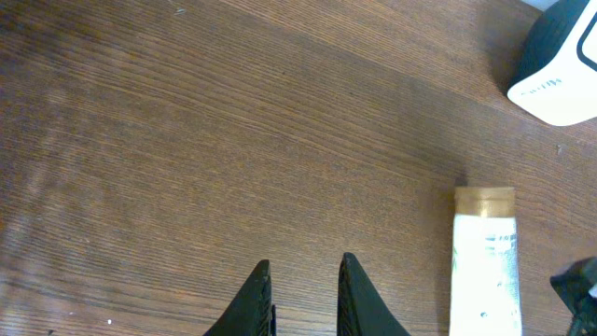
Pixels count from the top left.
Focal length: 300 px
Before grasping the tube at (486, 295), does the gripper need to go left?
nope
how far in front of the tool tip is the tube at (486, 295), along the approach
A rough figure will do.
About 12cm.
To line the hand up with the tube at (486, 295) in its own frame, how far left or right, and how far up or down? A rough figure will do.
Right 17cm / down 15cm.
